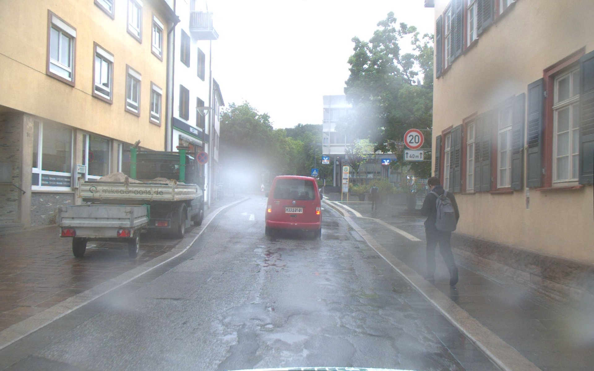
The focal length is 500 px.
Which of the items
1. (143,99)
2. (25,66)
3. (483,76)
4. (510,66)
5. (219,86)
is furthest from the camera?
(219,86)

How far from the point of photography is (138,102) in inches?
913

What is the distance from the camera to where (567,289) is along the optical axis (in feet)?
21.4

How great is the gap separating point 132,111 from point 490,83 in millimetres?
16721

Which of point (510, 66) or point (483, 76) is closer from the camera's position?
point (510, 66)

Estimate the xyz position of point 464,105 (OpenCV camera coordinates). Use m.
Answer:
(3.77, -1.71, 11.61)

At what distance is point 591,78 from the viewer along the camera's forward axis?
19.8 ft

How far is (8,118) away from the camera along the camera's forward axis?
14.4 meters

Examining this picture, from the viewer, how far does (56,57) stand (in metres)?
15.9

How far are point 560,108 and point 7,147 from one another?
14.2 m

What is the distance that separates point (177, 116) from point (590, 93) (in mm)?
24851

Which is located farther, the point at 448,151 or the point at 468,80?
the point at 448,151

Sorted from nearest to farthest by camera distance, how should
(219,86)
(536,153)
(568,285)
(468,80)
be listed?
(568,285), (536,153), (468,80), (219,86)

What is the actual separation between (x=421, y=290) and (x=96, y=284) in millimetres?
5606

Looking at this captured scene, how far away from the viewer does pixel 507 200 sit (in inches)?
345

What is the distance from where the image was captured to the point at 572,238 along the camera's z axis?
654 cm

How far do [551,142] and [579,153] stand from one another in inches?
25.4

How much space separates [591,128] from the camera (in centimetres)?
604

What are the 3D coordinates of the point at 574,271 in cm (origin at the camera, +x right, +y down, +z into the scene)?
(347, 108, 636)

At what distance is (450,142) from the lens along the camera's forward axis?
14698 mm

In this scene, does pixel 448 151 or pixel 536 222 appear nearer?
pixel 536 222

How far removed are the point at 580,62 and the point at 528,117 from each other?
1.53m

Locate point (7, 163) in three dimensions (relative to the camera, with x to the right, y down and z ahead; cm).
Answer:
(-851, -52, 1446)
